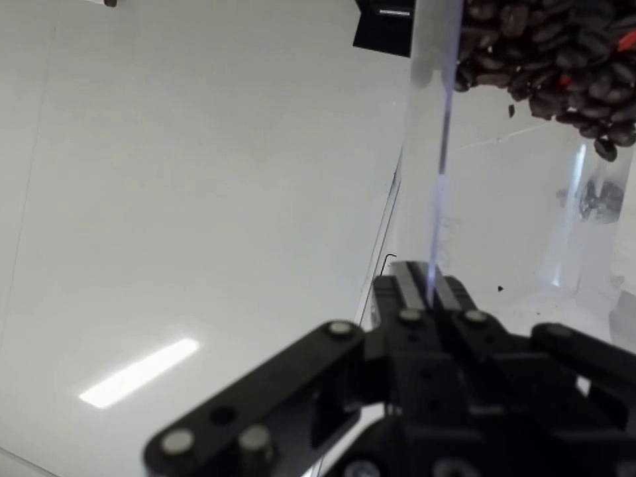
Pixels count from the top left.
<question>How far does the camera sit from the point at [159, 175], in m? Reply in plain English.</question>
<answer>1.69 m.</answer>
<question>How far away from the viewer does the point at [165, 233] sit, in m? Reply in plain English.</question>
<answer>Maybe 1.71 m.</answer>
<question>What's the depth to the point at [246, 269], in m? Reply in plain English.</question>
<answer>1.63 m or so.</answer>
